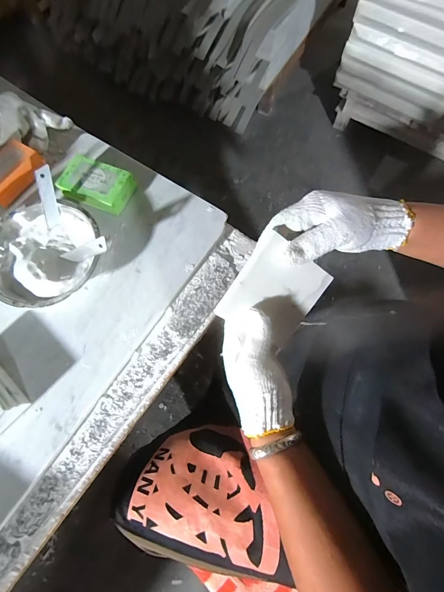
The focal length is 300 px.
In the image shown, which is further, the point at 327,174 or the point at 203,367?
the point at 327,174

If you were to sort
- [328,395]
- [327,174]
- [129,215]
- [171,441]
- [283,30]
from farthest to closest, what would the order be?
[327,174]
[283,30]
[171,441]
[129,215]
[328,395]

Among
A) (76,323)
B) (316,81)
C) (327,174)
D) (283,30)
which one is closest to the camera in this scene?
(76,323)

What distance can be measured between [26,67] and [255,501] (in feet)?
8.953

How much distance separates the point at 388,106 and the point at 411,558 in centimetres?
161.5

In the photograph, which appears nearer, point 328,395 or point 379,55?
point 328,395

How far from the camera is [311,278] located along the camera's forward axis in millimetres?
324

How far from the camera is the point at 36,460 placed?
1.138 ft

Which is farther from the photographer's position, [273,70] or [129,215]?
[273,70]

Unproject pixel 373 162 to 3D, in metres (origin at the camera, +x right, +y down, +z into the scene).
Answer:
(0.743, -0.656, 1.455)

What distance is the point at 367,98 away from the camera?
1328mm

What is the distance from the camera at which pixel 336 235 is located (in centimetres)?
28.2

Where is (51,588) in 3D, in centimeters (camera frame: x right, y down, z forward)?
(-63.8, 109.2, 111.0)

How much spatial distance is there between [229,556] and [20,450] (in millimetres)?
288

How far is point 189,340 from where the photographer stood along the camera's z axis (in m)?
0.398

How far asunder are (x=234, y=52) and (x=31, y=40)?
5.108 ft

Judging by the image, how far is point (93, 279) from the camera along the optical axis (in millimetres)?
408

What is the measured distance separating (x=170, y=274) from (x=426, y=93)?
4.619ft

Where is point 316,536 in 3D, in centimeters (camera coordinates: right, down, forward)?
(8.1, 20.6, 25.5)

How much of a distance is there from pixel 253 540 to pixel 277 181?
145.7cm

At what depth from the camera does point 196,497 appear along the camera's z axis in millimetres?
411

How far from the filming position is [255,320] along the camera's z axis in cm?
30.5

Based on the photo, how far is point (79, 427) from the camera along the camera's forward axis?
361 millimetres
